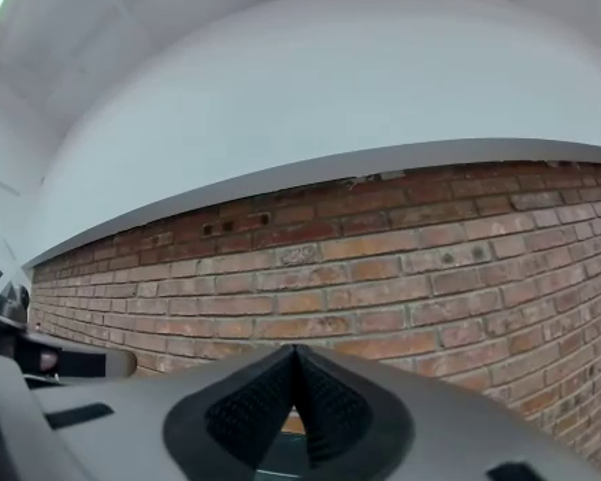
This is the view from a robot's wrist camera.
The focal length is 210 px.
**Please verify whether the lens is less than 92 centimetres from the surface at (366, 222). True or false?**
True.

**Between the surface at (152, 311) and the surface at (403, 130), which is at greater depth? Use a full sentence.**
Of the surface at (152, 311) and the surface at (403, 130), the one with the larger depth is the surface at (152, 311).

**What's the distance to the surface at (370, 208) from the camera position? Use a full sentence.**
From where the picture was taken, the surface at (370, 208) is about 51.6 centimetres away.

**I want to know how far the surface at (289, 287) is from the camera. Use a full sentence.**
The z-distance from the camera to the surface at (289, 287) is 50.1 centimetres.

**depth of the surface at (296, 156)
Use a full sentence.**
Looking through the camera, the surface at (296, 156) is about 44.0 centimetres away.

**Say how far the surface at (403, 130) is from the surface at (289, 287). Use a full sentence.**
The distance from the surface at (403, 130) to the surface at (289, 287) is 44.8 centimetres.

**How far is the surface at (366, 222) away from the surface at (296, 156)? Use a full sentence.**
The estimated distance from the surface at (296, 156) to the surface at (366, 222) is 23.3 centimetres.

